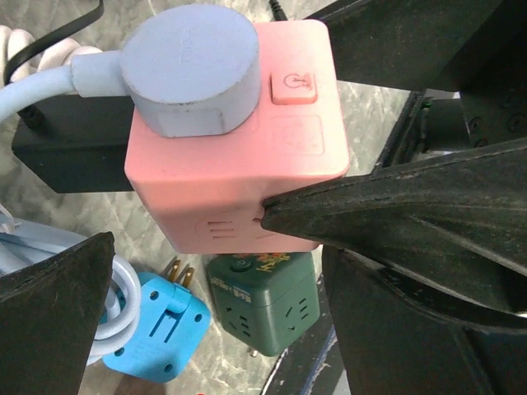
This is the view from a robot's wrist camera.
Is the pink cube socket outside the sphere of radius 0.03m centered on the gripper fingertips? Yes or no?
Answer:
Yes
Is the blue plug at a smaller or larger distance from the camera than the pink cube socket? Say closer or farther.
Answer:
farther
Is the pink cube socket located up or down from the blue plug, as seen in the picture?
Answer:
up
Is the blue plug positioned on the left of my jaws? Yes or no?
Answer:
Yes
